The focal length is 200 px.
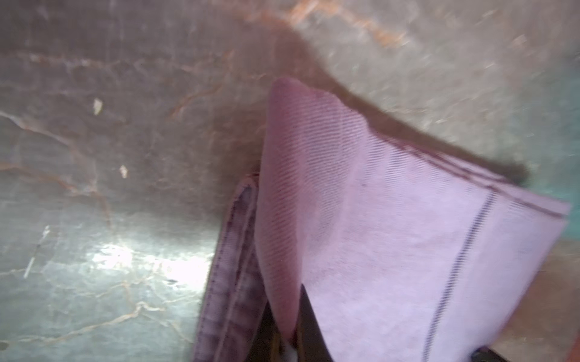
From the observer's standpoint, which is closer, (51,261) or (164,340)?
(51,261)

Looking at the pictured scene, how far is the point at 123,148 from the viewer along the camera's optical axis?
0.326ft

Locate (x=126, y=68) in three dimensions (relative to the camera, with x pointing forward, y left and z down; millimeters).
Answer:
(94, 75, -48)

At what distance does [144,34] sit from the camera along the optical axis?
9.4 centimetres

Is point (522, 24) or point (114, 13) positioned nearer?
point (114, 13)

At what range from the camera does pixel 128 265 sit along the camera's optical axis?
0.359ft

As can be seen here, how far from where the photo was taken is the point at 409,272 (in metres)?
0.15

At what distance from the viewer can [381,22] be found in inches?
5.33

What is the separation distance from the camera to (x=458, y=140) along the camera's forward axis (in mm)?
182

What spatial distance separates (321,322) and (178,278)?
96 mm

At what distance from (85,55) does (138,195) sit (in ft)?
0.20

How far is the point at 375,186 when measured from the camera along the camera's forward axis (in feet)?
0.45

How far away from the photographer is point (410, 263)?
149 mm

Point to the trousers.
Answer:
(361, 219)

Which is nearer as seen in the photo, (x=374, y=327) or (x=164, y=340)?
(x=164, y=340)

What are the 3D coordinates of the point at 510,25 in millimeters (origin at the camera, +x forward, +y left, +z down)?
(181, -198, -129)

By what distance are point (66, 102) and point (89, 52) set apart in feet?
0.08

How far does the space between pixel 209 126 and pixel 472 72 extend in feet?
0.72
